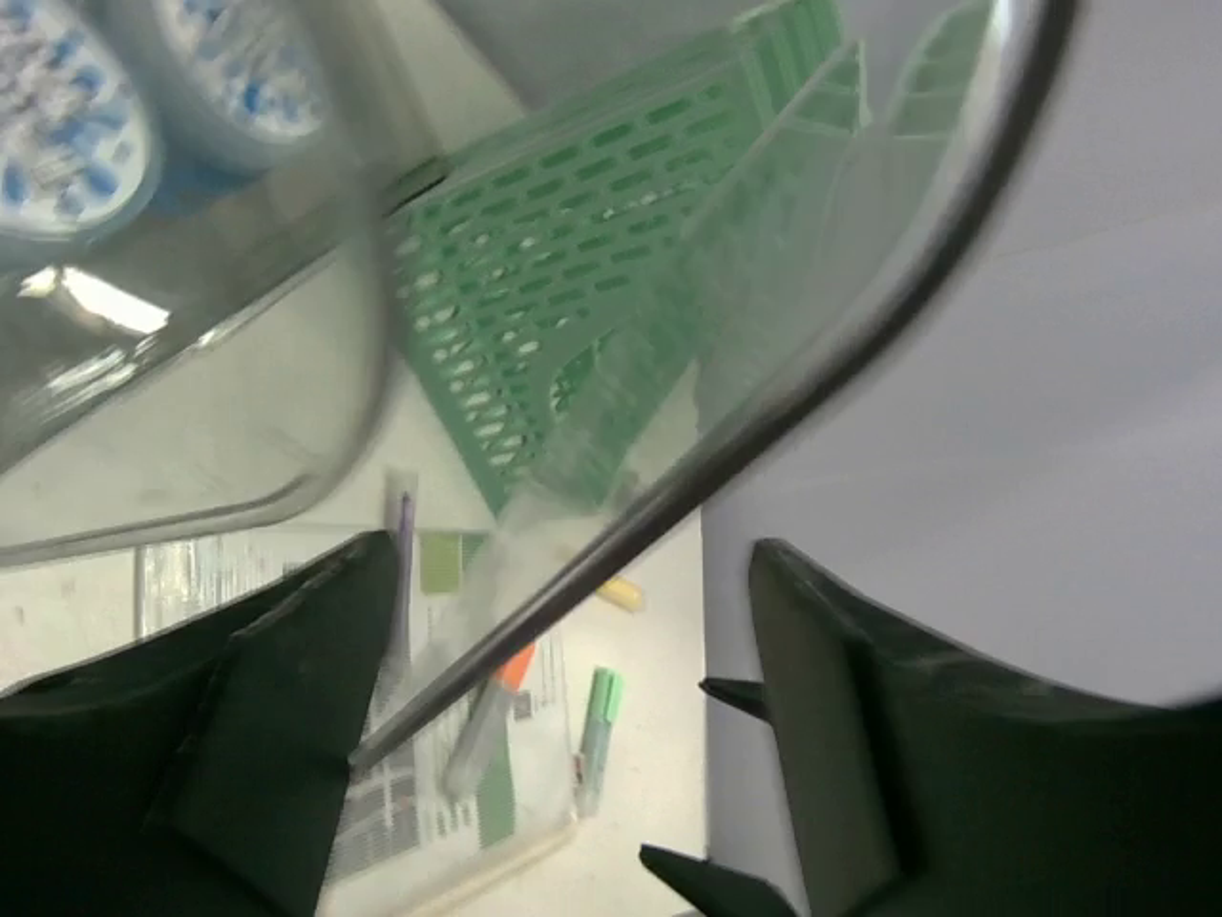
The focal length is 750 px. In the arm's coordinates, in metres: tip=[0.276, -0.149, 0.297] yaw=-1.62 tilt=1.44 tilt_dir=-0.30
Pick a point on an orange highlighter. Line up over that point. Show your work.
Orange highlighter: pixel (482, 734)
Spot straight below the gripper: left of the picture
Error right in the picture ≈ 0.309 m
Error up in the picture ≈ -0.011 m
Picture right, in the arm's axes = (cos(yaw), sin(yaw)) = (cos(-1.62), sin(-1.62)) = (-0.049, -0.999)
Picture up, in the arm's axes = (-sin(yaw), cos(yaw)) = (0.999, -0.049)
Move = error right * picture right + error up * picture up = 0.309 * (-0.049, -0.999) + (-0.011) * (0.999, -0.049) = (-0.026, -0.308) m
New position = tip + move = (0.276, -0.149) + (-0.026, -0.308) = (0.250, -0.457) m
Length of the move = sqrt((-0.026)^2 + (-0.308)^2) = 0.309 m
Lined up before moving (within 0.02 m)? 0.309 >= 0.02, so no
